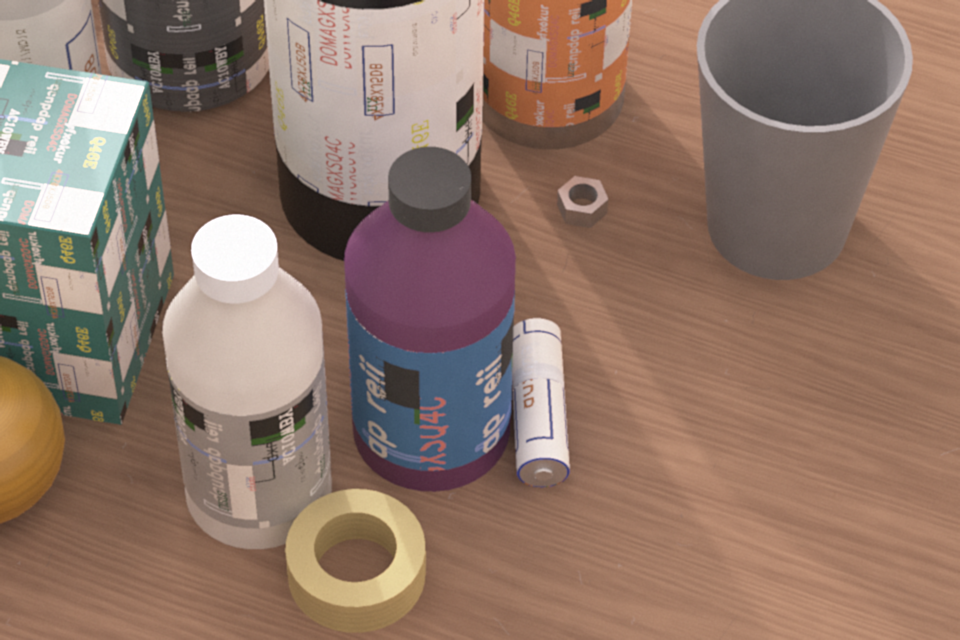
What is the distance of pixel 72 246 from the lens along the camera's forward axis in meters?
0.966

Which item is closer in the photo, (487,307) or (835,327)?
(487,307)

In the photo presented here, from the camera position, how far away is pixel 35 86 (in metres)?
1.005

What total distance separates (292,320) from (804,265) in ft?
0.857

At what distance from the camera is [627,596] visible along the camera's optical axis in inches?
39.70

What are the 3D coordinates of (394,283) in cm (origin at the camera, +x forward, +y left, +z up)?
(94.9, 3.1, 1.3)

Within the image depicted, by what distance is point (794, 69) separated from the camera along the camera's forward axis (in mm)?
1096

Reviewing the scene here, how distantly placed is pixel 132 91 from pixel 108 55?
0.159 meters

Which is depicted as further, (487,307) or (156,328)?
(156,328)

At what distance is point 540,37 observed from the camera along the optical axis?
109.4 centimetres

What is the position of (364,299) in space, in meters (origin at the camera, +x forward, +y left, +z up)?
(0.958, 0.043, 0.008)

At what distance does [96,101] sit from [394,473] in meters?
0.188

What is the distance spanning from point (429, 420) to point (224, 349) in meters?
0.103

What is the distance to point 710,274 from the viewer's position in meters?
1.107

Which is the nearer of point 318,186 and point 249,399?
point 249,399

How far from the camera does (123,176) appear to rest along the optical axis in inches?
39.12

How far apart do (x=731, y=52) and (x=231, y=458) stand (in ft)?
0.908

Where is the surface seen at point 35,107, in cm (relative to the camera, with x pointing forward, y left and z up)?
(99.8, 17.1, 8.2)

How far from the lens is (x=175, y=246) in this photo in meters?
1.113

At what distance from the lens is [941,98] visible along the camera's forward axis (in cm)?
117.1

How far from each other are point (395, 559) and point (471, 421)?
0.061m
